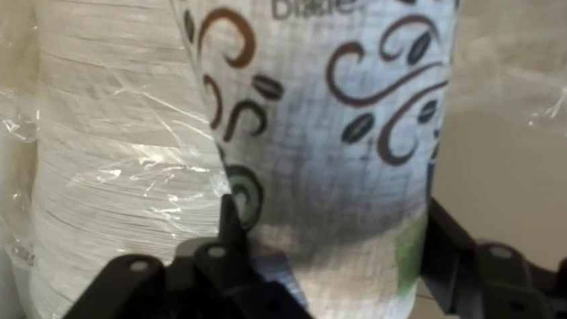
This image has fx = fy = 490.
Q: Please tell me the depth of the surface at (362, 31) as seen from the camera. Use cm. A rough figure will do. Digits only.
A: 11
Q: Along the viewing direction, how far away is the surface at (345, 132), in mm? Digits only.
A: 118
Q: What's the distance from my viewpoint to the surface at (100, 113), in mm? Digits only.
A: 267
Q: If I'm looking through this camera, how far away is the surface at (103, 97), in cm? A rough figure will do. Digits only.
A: 26
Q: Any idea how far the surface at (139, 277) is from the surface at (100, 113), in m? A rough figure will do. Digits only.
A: 0.18
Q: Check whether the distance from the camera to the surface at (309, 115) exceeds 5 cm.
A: yes
